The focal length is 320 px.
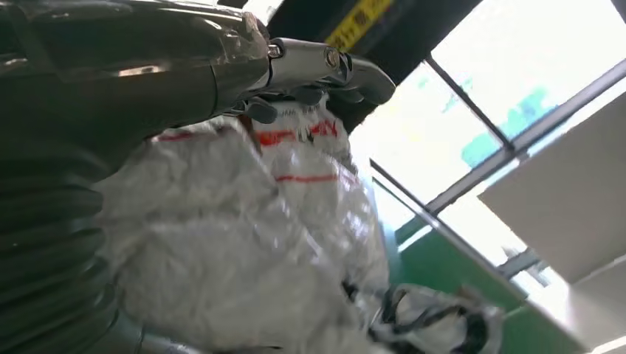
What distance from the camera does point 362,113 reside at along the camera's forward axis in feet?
1.079

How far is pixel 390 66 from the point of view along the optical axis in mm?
306
